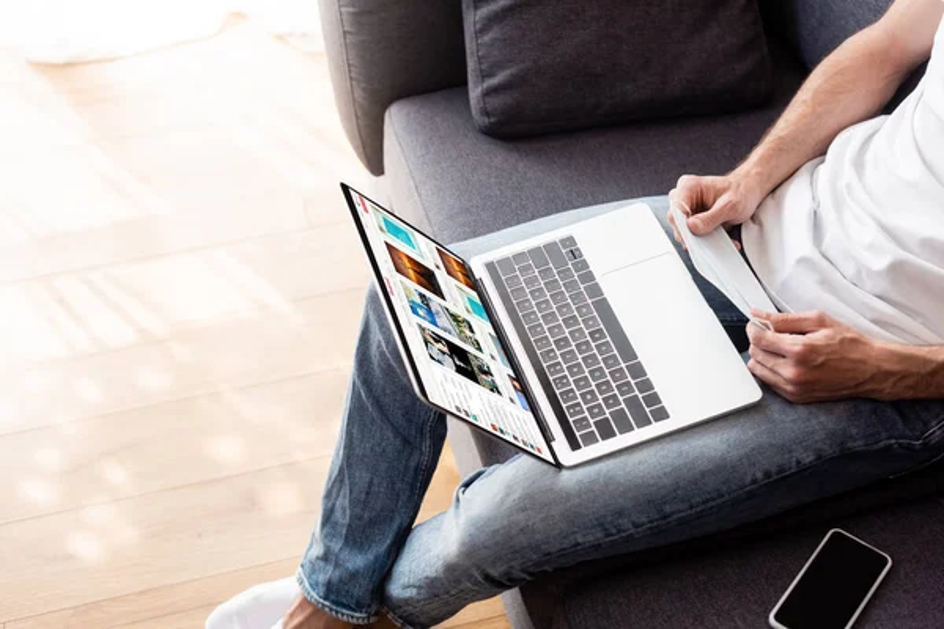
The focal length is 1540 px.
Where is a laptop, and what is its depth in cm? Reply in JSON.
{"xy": [556, 332], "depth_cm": 151.1}
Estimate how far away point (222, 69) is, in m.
2.372
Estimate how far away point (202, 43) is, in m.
2.413
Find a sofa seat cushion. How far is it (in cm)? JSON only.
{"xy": [551, 165], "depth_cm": 178.4}
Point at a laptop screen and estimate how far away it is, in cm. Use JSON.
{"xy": [449, 331], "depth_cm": 141.1}
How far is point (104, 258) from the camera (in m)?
2.093
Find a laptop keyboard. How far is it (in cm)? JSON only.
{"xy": [576, 343], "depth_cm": 150.0}
